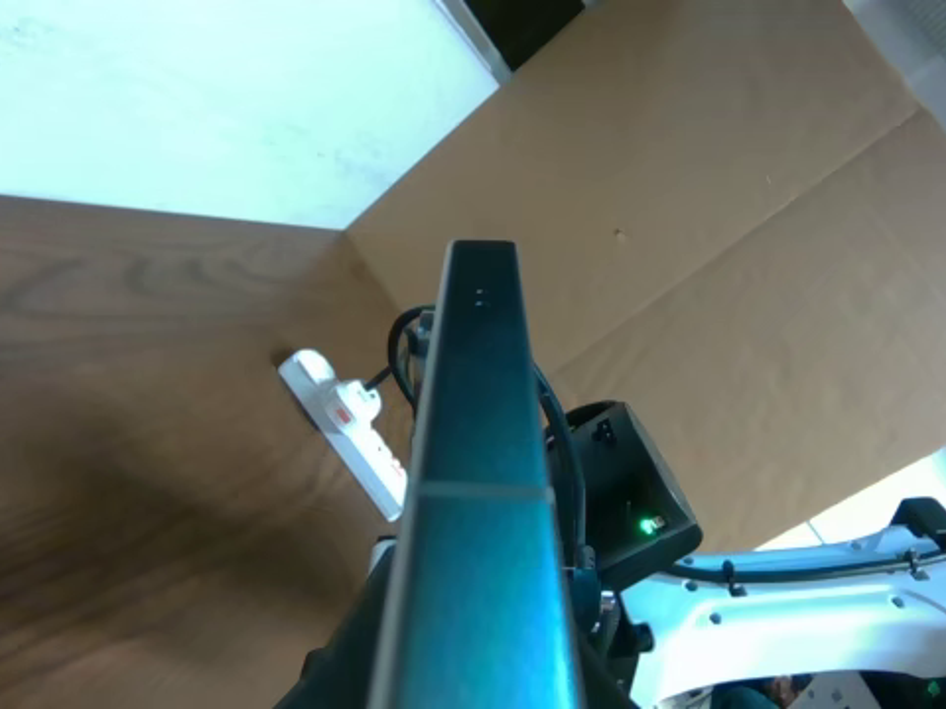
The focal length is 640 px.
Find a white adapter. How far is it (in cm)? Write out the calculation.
Pixel: (343, 406)
Edge pixels: (331, 446), (379, 411)
Apparent size = √((379 − 331)² + (446 − 411)²) = 59 px
True size ≈ 6.3 cm
Distance from the camera = focal length × true size ÷ apparent size = 640 × 6.3 ÷ 59 = 68.3 cm
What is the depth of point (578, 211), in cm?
98.0
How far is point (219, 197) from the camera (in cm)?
74.3
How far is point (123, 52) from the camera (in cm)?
47.2
